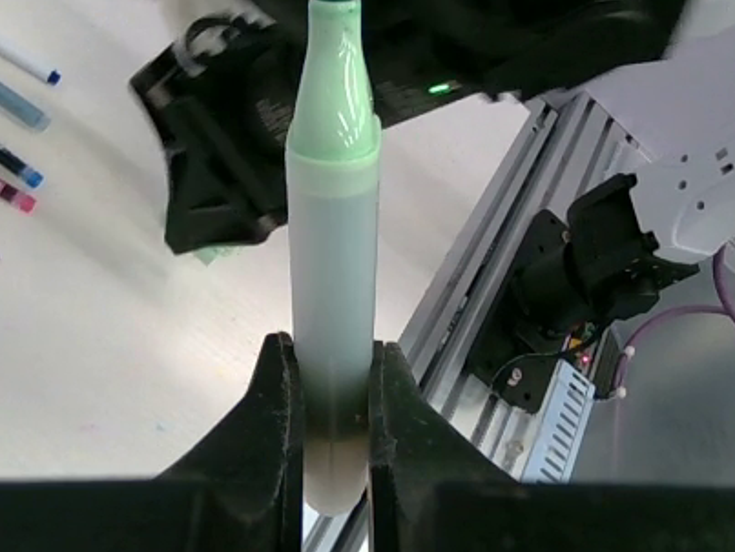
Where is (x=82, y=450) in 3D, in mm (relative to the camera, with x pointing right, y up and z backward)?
(-153, -94, -379)

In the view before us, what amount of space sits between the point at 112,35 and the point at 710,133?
615mm

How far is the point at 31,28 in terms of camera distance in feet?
1.541

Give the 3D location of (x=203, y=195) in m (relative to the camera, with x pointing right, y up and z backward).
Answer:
(-0.086, 0.042, -0.369)

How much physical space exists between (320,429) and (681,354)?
640mm

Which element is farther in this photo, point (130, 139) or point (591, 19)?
point (130, 139)

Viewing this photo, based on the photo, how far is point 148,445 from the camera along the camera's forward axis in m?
0.398

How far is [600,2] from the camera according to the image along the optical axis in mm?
241

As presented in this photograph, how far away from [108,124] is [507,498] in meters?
0.480

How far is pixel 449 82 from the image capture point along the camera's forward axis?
281 mm

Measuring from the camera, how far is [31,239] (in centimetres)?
41.1

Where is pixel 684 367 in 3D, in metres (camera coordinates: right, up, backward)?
(0.302, -0.087, -0.680)

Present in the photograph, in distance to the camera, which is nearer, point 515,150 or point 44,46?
point 44,46

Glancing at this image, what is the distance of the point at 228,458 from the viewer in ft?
0.289

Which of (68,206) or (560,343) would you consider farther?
(560,343)

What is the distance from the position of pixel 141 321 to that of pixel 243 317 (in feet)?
0.218

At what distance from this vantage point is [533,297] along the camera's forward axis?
0.568 meters

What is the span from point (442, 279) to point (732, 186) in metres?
0.223

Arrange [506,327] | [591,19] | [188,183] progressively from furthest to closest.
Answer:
[506,327], [188,183], [591,19]

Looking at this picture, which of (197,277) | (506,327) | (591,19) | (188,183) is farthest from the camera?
(506,327)

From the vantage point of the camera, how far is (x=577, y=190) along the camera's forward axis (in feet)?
2.341

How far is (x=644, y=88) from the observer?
2.519 feet

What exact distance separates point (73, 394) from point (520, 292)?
34.8cm
